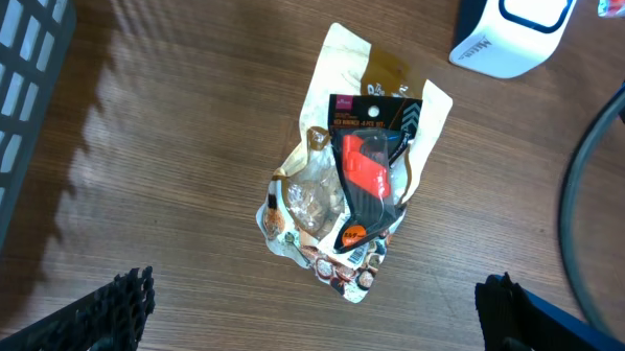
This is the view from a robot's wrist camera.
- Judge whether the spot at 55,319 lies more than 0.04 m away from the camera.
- Yes.
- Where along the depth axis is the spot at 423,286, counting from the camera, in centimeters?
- 34.8 cm.
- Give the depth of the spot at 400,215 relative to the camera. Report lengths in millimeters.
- 296 mm.
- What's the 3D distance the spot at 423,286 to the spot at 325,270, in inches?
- 4.5 in.
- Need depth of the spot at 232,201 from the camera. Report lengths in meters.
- 0.306 m.
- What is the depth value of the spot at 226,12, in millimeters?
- 311 mm.
